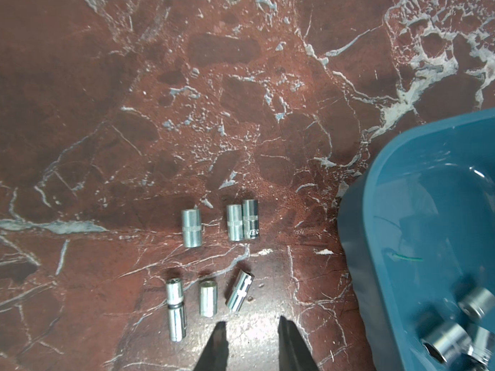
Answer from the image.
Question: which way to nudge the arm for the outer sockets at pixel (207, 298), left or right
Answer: Left.

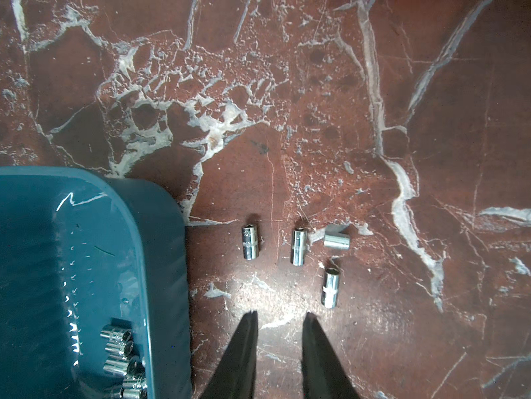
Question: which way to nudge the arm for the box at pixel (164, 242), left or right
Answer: Left.

